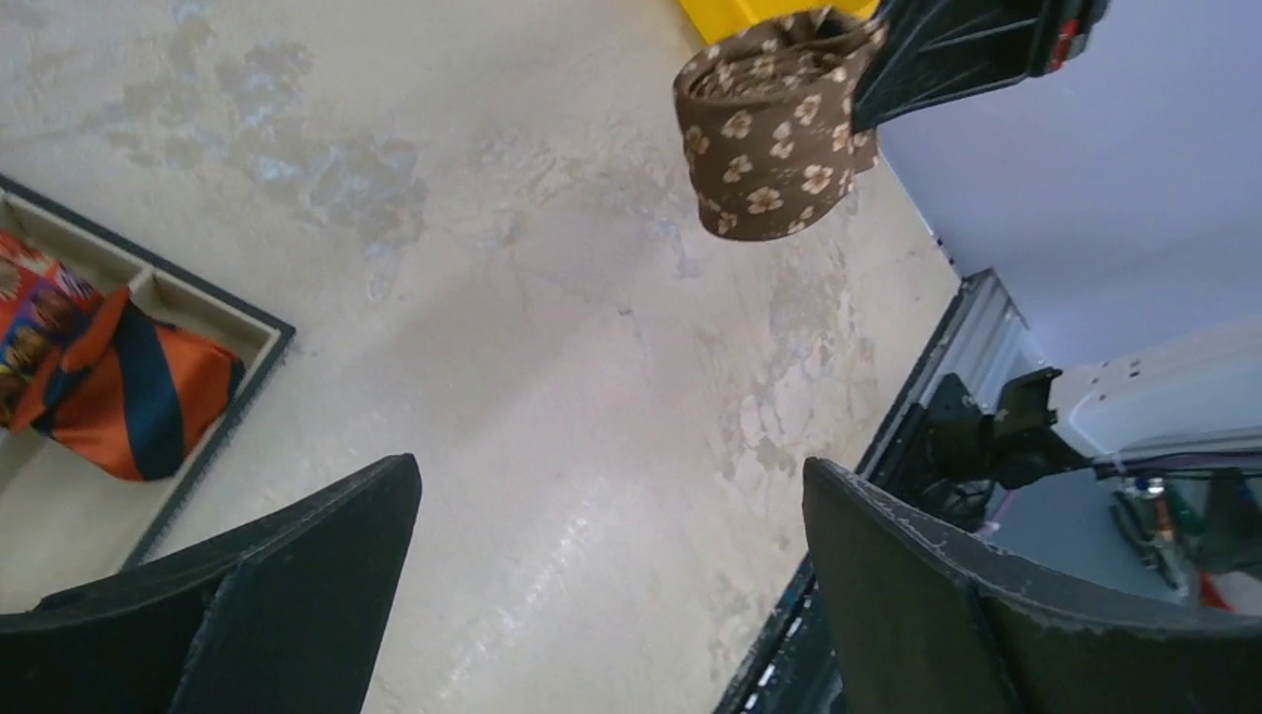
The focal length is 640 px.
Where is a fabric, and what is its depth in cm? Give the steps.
Pixel: (128, 393)
Edges: (89, 459), (170, 325)
Apparent span = √((170 - 89)² + (459 - 325)²) = 157 px
Real span ≈ 5.9 cm
Distance from the camera = focal length · real span / apparent span = 640 · 5.9 / 157 = 24.1 cm
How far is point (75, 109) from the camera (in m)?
0.331
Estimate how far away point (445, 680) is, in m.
0.368
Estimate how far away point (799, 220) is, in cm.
23.5
